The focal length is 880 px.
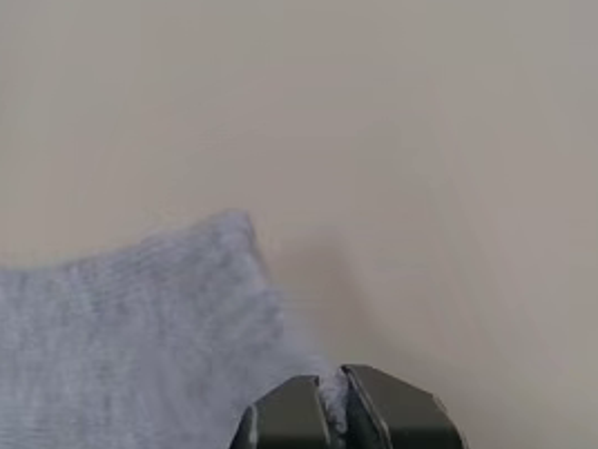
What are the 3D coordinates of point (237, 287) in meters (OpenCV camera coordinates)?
(-0.008, 0.008, 0.116)

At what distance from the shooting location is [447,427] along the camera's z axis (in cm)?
7.5

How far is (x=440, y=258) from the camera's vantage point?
0.13 metres

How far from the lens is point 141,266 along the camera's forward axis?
0.12 meters

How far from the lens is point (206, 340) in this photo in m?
0.11

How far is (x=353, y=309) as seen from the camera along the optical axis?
0.12 meters

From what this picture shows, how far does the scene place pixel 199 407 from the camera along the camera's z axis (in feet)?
0.35

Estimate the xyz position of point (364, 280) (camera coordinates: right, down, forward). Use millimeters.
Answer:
(9, 8, 124)

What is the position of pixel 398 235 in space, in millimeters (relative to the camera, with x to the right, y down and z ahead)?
(15, 2, 130)

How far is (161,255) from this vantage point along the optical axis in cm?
12.2

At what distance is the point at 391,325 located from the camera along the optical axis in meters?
0.12

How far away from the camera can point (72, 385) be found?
0.378 ft
